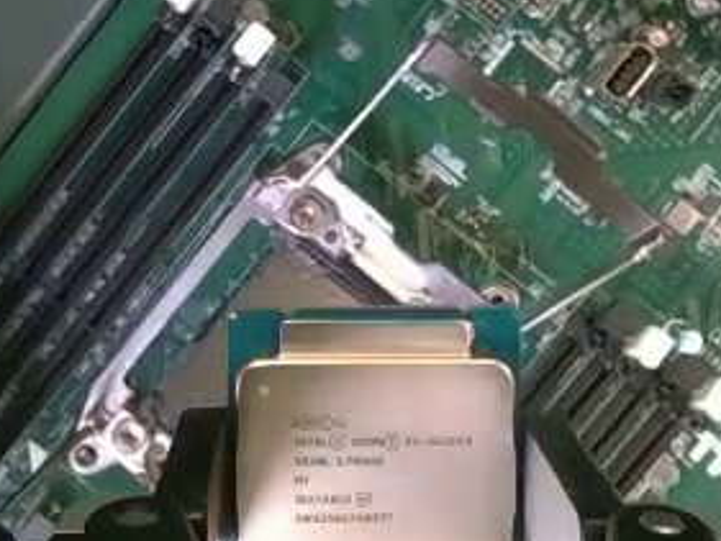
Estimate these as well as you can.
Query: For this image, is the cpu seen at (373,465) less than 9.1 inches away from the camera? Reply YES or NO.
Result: YES
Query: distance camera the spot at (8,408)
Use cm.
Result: 25.2 centimetres
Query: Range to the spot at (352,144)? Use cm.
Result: 24.6 centimetres
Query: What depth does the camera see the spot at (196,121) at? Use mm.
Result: 239 millimetres
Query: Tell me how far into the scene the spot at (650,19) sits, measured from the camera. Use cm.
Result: 24.3 centimetres
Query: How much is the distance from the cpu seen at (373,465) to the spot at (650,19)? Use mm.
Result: 148 millimetres
